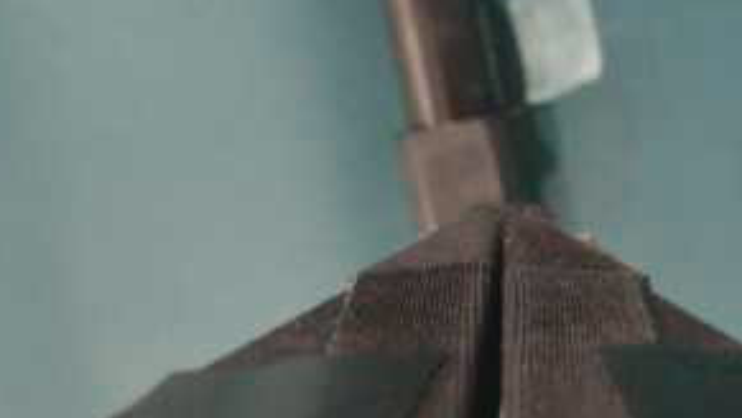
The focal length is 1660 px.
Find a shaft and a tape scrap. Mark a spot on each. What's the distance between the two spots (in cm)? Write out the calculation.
Shaft: at (434, 39), depth ≈ 23.7 cm
Tape scrap: at (559, 39), depth ≈ 24.8 cm
Offset across the image ≈ 1.8 cm
Depth offset = 24.8 - 23.7 = 1.1 cm
Distance = √(offset across the image² + depth offset²) = √(1.8² + 1.1²) = 2.1 cm
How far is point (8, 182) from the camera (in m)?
0.258
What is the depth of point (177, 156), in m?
0.255
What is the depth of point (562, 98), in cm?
25.0
